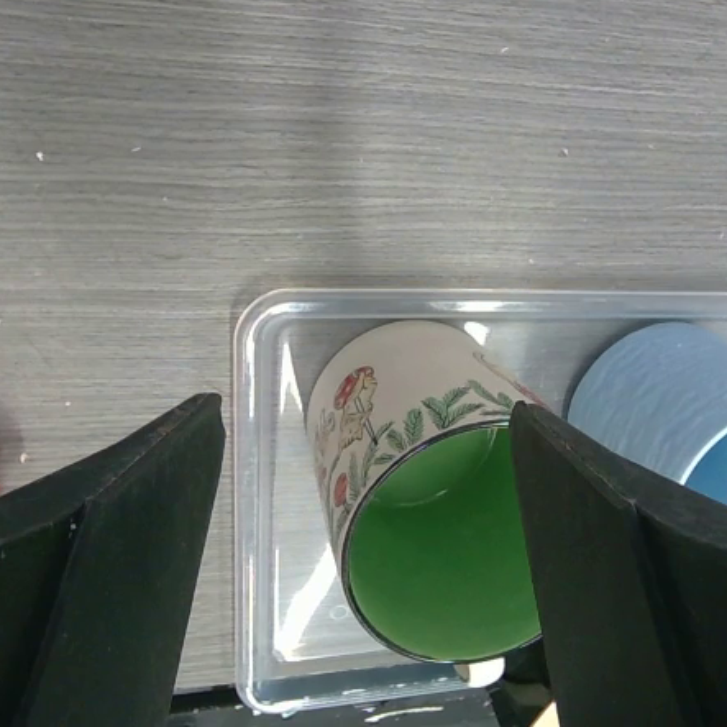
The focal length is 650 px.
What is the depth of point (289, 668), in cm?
36.9
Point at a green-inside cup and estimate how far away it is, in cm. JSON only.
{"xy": [432, 530], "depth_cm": 30.2}
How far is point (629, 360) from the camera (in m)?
0.321
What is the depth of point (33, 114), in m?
0.246
